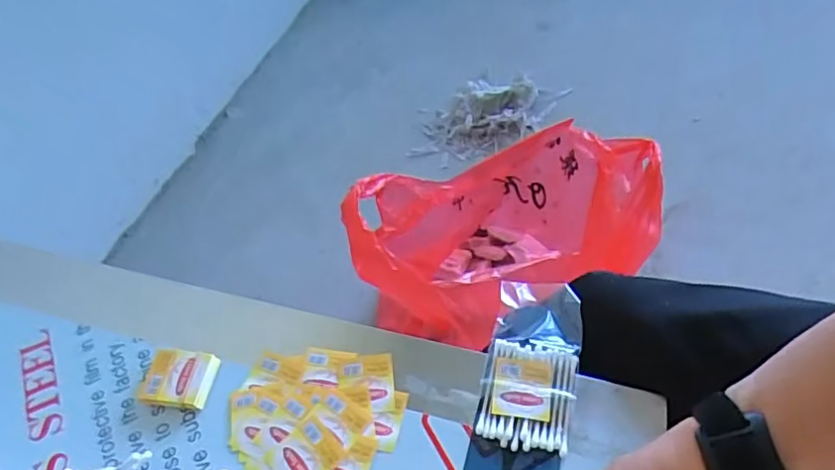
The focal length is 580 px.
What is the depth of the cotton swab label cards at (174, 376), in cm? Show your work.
Edges: (145, 373), (214, 382)
Real size ≈ 5.1 cm
Size in the image = √((214 - 145)² + (382 - 373)²) = 70 px
Depth = focal length · real size / size in the image = 580 · 5.1 / 70 = 42.3 cm
